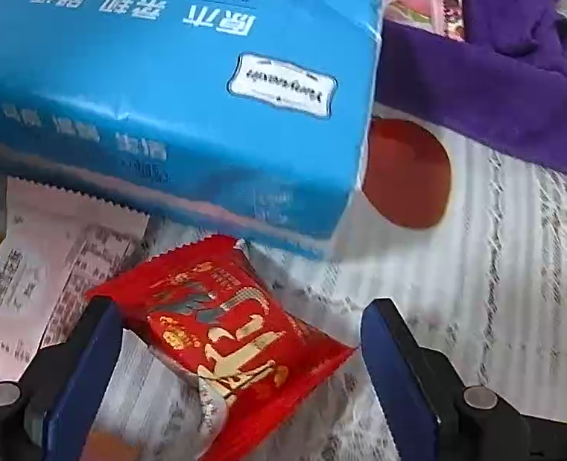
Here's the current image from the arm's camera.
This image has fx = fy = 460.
more distant of the point at [18, 37] / the point at [458, 303]: point at [458, 303]
the point at [280, 235] or the point at [340, 122] farther away: point at [280, 235]
measured depth of the point at [187, 435] (inches): 5.0
